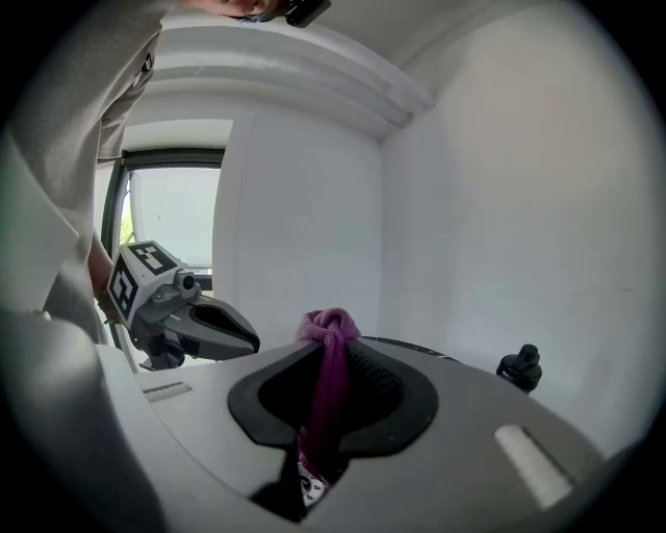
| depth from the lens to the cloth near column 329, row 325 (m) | 0.100 |
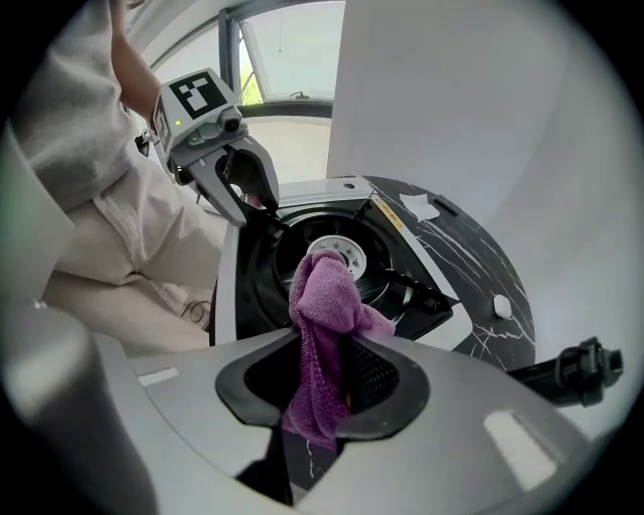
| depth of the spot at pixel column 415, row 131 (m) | 0.500 |
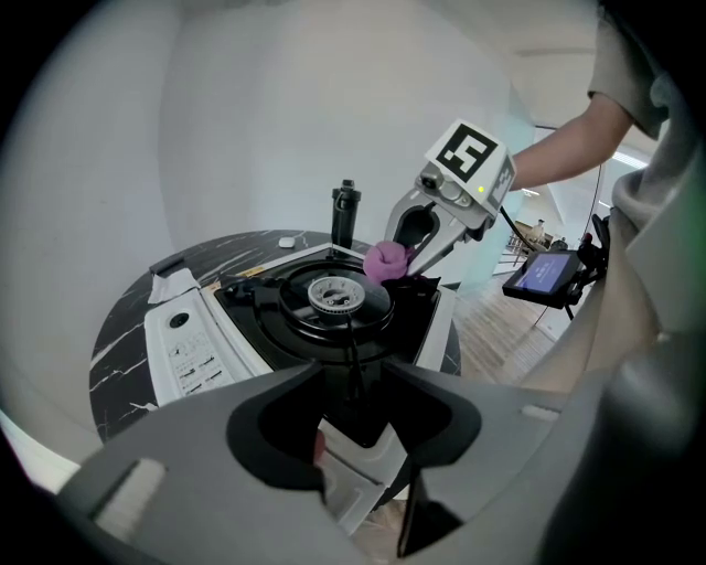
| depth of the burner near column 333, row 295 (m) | 0.202 |
